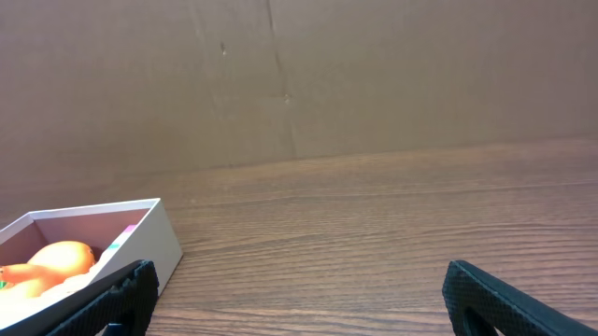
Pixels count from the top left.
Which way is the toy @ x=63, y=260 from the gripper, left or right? My answer: left.
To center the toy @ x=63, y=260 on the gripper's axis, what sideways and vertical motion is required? It's 27.7 centimetres to the left and 17.7 centimetres down in the gripper's frame.
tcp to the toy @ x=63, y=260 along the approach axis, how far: Still 20.2 centimetres.
